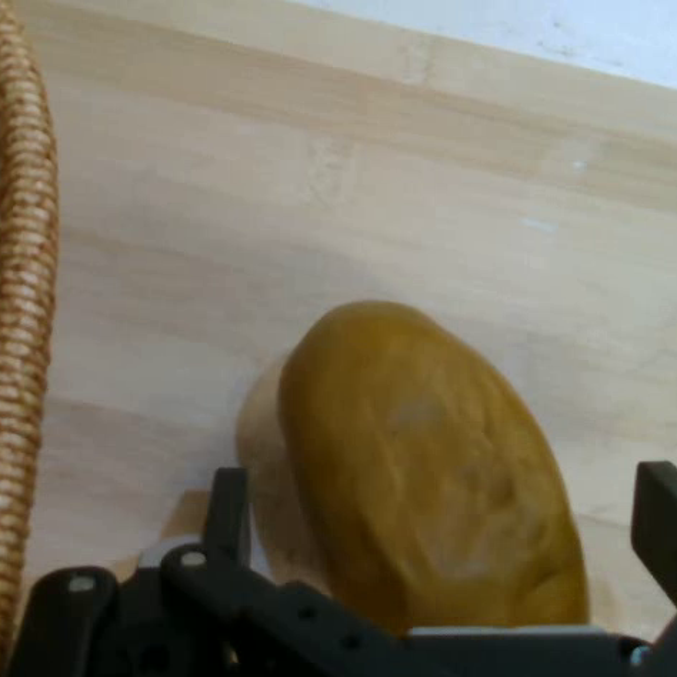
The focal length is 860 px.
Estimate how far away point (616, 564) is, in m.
0.229
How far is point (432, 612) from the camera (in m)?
0.166
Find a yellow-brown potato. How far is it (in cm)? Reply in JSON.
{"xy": [426, 470], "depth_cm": 17.4}
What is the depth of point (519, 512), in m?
0.172
